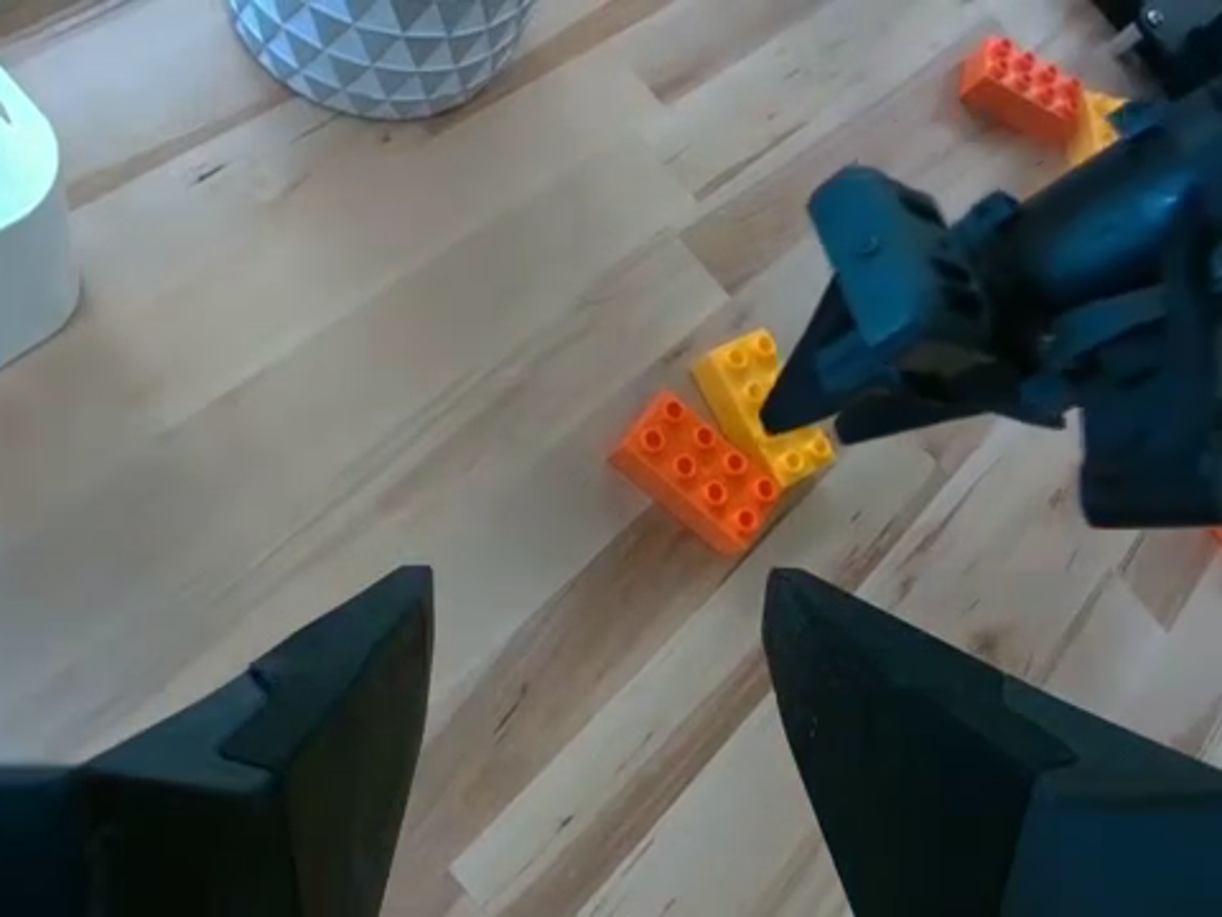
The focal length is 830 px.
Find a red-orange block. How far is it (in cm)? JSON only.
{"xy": [681, 462], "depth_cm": 32.3}
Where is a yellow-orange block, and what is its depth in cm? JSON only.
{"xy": [739, 370], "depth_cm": 34.1}
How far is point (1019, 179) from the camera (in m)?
0.458
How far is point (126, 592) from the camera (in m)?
0.271
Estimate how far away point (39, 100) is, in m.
0.305
